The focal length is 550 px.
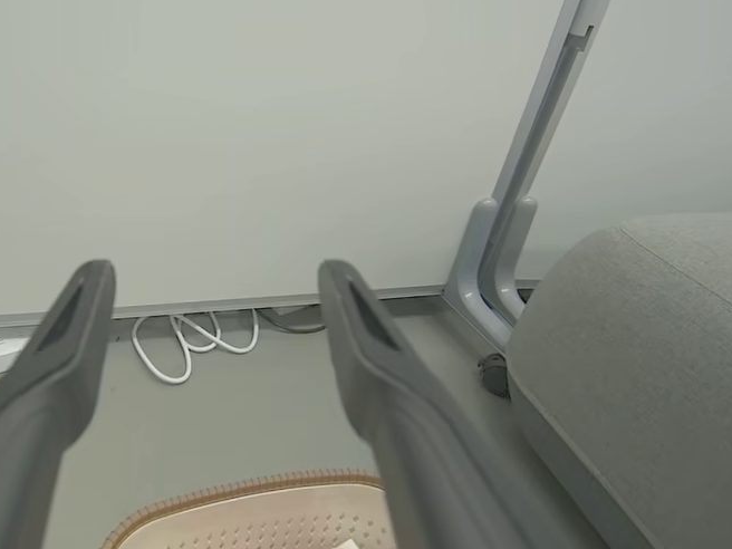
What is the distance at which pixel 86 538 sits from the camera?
1.738ft

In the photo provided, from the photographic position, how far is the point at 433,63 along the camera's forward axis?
2.369ft

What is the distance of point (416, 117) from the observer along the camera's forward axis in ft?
2.491

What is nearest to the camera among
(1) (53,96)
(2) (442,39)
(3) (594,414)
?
(1) (53,96)

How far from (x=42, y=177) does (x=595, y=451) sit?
67.3 cm

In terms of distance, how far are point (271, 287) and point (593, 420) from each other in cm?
42.9

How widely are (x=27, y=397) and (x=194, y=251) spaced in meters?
0.680

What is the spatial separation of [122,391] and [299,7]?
0.538 m

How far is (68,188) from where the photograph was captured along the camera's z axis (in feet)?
1.935

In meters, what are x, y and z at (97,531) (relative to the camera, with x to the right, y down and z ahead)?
(-0.277, 0.273, 0.539)

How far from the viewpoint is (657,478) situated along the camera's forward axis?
1.890 feet

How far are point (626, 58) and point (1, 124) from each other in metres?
0.843

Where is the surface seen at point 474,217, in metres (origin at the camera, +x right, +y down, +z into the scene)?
(0.164, -0.091, 0.911)

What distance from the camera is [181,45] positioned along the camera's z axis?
561 millimetres

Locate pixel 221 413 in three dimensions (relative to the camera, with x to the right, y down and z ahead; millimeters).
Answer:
(-191, 187, 719)

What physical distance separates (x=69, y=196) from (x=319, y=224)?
34.6 centimetres

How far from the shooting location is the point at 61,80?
0.523 meters

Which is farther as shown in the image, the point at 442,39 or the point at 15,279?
the point at 442,39

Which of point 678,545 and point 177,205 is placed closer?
point 678,545

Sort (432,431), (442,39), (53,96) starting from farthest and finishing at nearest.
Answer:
1. (442,39)
2. (53,96)
3. (432,431)

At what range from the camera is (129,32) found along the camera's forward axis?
529 millimetres

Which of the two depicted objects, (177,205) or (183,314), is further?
(183,314)

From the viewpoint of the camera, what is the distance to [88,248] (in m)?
0.644
